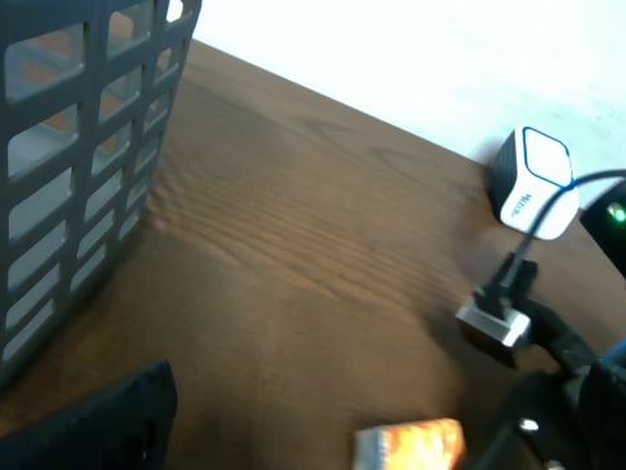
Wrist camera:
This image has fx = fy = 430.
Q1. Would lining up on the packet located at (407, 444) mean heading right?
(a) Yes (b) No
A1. (a) Yes

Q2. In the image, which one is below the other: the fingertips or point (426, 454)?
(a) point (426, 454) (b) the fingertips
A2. (a) point (426, 454)

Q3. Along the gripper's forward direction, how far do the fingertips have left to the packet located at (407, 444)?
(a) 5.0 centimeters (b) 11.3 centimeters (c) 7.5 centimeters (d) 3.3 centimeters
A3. (c) 7.5 centimeters

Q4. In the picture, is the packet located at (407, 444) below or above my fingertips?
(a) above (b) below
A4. (b) below

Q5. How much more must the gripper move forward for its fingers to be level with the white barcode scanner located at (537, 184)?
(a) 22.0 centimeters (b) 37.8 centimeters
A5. (b) 37.8 centimeters

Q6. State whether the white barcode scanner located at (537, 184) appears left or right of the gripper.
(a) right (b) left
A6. (a) right

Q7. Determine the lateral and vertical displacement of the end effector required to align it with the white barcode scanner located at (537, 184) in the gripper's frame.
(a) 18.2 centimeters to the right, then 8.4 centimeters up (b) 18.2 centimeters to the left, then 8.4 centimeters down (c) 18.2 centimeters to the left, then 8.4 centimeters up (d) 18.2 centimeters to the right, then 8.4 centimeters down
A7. (d) 18.2 centimeters to the right, then 8.4 centimeters down

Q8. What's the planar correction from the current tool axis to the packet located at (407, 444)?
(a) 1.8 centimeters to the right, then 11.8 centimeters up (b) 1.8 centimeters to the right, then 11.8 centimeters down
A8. (b) 1.8 centimeters to the right, then 11.8 centimeters down

